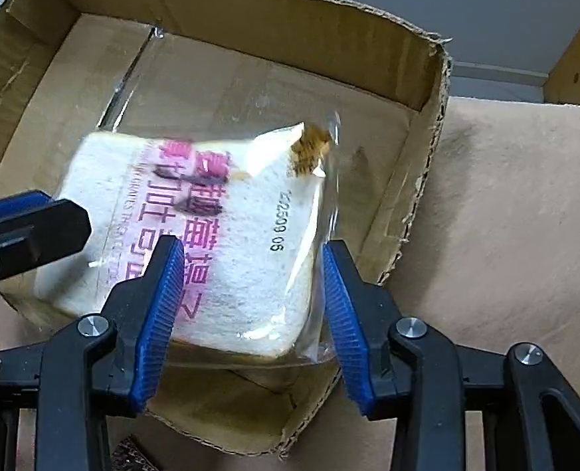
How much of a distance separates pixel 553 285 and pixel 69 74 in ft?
1.03

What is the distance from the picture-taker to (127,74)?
217 millimetres

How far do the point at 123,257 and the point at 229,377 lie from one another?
0.09 meters

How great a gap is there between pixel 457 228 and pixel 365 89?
8.2 centimetres

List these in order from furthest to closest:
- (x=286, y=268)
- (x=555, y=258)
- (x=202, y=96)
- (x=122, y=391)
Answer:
1. (x=202, y=96)
2. (x=555, y=258)
3. (x=286, y=268)
4. (x=122, y=391)

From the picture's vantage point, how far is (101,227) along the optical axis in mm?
135

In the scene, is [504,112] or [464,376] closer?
[464,376]

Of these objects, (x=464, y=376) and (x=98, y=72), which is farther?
(x=98, y=72)

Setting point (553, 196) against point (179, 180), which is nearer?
point (179, 180)

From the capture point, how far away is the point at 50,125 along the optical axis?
0.739ft

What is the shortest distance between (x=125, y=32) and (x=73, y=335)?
21.6 centimetres

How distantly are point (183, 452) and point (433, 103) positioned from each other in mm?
211

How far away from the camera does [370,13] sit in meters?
0.14

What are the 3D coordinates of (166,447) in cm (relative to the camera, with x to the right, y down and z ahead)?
(-6.3, 12.2, 20.1)

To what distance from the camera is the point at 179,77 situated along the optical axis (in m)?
0.21

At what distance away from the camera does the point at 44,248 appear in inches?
4.48

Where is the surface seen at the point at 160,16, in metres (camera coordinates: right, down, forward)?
(-0.074, -0.124, 0.202)

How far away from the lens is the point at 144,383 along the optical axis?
0.07m

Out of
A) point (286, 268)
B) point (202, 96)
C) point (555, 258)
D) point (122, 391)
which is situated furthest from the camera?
point (202, 96)

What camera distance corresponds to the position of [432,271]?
0.19 m

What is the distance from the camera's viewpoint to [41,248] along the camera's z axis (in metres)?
0.11

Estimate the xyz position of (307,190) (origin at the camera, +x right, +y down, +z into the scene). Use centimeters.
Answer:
(0.6, -1.4, 12.7)

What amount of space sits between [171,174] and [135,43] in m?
0.14
